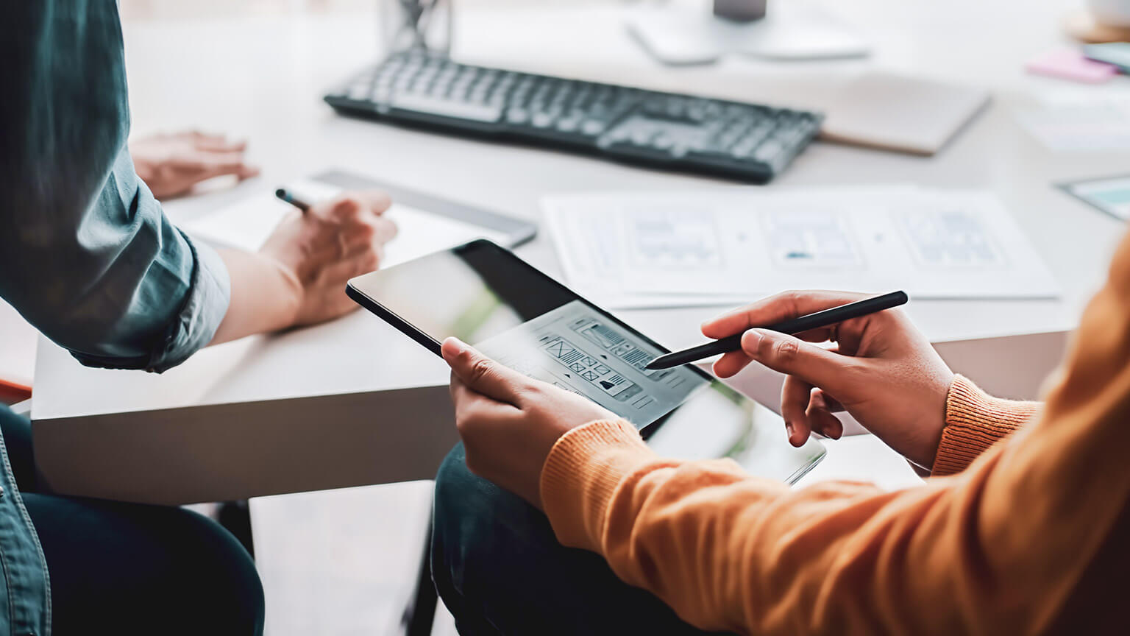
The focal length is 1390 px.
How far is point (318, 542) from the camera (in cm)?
153.1
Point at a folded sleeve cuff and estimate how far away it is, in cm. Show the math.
Location: (196, 311)
Edges: (170, 368), (218, 255)
Size in pixels = √((218 - 170)² + (368 - 255)²) = 123 px
Real size ≈ 7.6 cm
Depth = focal length × real size / size in pixels = 1390 × 7.6 / 123 = 85.9 cm
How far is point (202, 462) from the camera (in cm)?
86.1
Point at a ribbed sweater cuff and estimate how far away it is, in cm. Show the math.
Location: (588, 478)
Edges: (558, 539), (618, 420)
Size in pixels = √((618 - 558)² + (539 - 420)²) = 133 px
Real size ≈ 7.4 cm
Depth = focal length × real size / size in pixels = 1390 × 7.4 / 133 = 77.3 cm
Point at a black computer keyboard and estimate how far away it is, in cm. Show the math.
Location: (583, 117)
Edges: (326, 96), (807, 144)
Size in pixels = √((807 - 326)² + (144 - 96)²) = 483 px
Real size ≈ 42.3 cm
Depth = focal length × real size / size in pixels = 1390 × 42.3 / 483 = 121.7 cm
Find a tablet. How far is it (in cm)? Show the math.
Location: (577, 352)
Edges: (357, 277), (815, 464)
Size in pixels = √((815 - 357)² + (464 - 277)²) = 495 px
Real size ≈ 30.8 cm
Depth = focal length × real size / size in pixels = 1390 × 30.8 / 495 = 86.5 cm
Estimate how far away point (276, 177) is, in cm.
112.5
